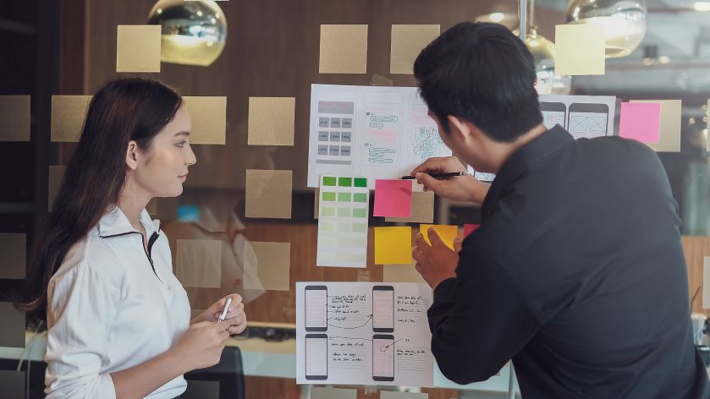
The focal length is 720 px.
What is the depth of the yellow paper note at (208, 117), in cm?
203.7
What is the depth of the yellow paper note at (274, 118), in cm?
200.6
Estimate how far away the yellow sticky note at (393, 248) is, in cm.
196.6
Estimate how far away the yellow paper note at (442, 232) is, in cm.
194.1
